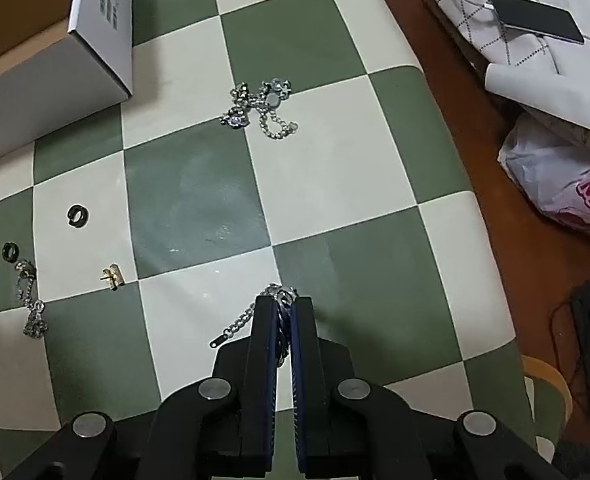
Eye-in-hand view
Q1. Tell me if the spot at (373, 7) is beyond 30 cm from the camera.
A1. No

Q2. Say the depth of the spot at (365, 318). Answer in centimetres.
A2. 18.8 cm

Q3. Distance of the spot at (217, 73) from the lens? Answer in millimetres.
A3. 225 mm

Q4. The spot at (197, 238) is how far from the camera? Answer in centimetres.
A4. 20.7 cm

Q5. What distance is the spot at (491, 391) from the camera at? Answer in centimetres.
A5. 17.2 cm

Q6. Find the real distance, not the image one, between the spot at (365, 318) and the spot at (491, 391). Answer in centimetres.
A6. 7.5 cm

